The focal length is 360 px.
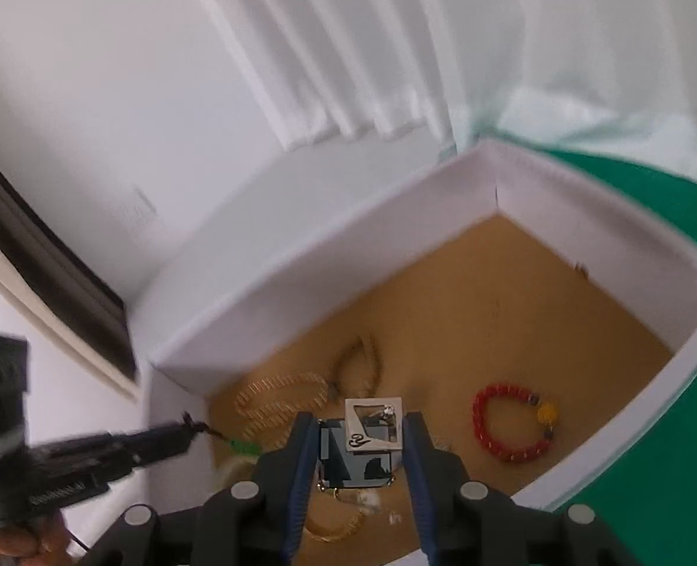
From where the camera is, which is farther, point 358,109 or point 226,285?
point 358,109

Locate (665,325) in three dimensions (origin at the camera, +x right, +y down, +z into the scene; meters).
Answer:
(0.259, 0.026, 0.208)

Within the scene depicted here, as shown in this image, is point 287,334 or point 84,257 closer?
point 287,334

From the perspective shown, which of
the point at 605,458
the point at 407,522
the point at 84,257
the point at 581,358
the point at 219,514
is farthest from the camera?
the point at 84,257

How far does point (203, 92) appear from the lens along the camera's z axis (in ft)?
2.533

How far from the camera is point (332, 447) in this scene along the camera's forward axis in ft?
0.347

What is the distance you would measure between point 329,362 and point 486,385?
159mm

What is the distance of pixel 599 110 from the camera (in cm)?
35.2

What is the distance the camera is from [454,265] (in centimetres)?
37.7

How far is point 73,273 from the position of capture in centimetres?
68.3

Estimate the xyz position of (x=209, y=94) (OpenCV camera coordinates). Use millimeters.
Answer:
(-355, -492, 783)

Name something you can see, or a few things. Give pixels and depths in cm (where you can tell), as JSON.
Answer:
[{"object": "red bead bracelet", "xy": [510, 427]}, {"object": "small jewelry card", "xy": [373, 429], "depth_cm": 10.7}, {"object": "gold bangle", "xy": [330, 528]}]

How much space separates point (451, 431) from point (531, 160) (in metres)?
0.258

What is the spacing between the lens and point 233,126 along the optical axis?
2.812 feet

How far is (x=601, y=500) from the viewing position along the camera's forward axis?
0.560 ft

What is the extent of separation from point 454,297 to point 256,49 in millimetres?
781

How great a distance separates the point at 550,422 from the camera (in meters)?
0.221

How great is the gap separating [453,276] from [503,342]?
0.322 ft
